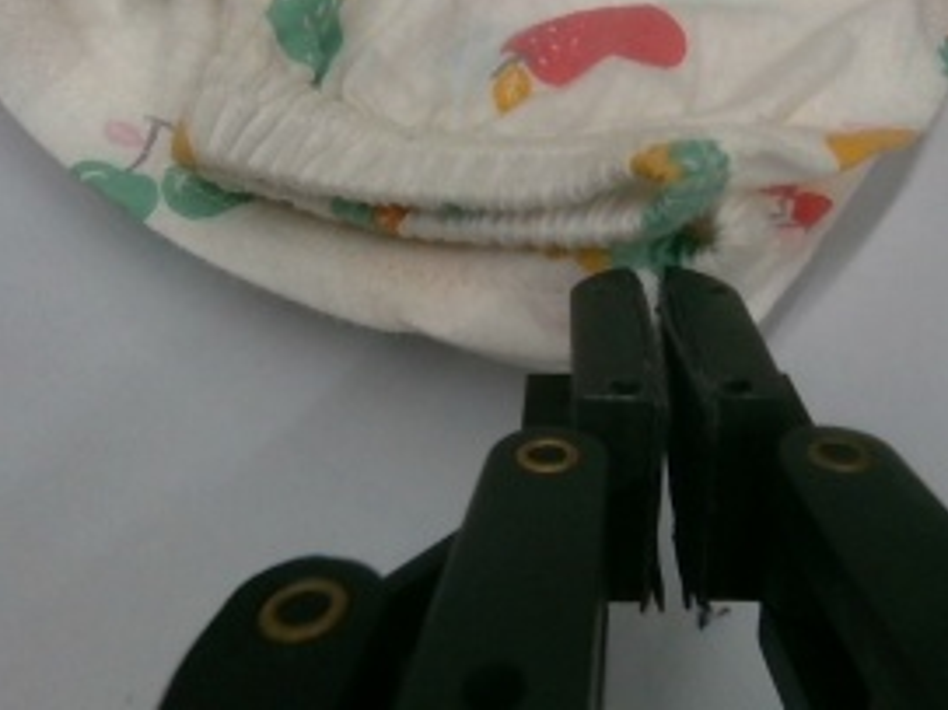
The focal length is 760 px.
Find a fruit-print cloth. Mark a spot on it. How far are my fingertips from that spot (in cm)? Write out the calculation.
Where the fingertips would meet: pixel (635, 341), depth: about 11.4 cm
Fruit-print cloth: pixel (505, 82), depth: about 12.8 cm
Ahead = object depth - fingertip depth = 12.8 - 11.4 = 1.4 cm
Right of the fingertips: about -2.1 cm
Down from the fingertips: about -4.3 cm
Straight-line distance = sqrt(ahead^2 + right^2 + down^2) = sqrt(1.4^2 + (-2.1)^2 + (-4.3)^2) = 5.0 cm
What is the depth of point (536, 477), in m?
0.07
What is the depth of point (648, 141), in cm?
10.0
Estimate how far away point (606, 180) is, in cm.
10.0
